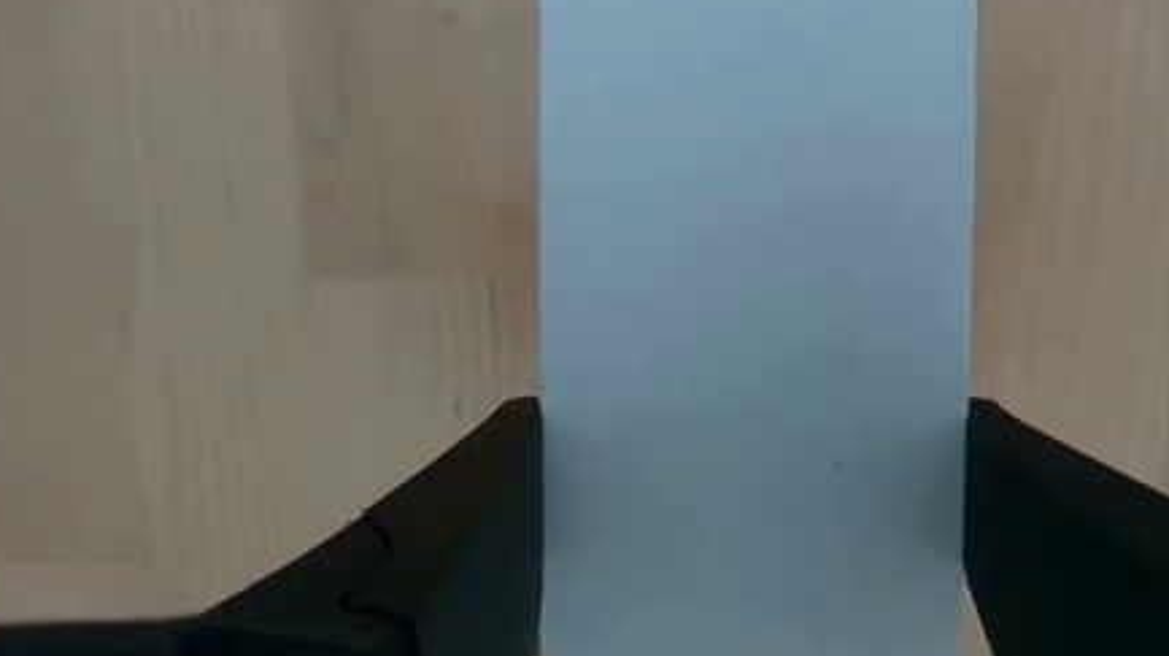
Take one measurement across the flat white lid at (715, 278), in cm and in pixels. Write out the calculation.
Physical span ≈ 4.6 cm
Edge pixels: (541, 278), (970, 278)
Span in pixels = 970 - 541 = 429 px
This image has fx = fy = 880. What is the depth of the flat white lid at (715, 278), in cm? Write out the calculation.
Distance = focal length * physical span / span in pixels = 880 * 4.6 / 429 = 9.4 cm
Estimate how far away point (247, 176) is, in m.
0.176
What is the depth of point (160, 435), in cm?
18.6
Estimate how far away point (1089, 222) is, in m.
0.171
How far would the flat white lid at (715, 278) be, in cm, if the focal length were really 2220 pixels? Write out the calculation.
Distance = focal length * physical span / span in pixels = 2220 * 4.6 / 429 = 23.8 cm
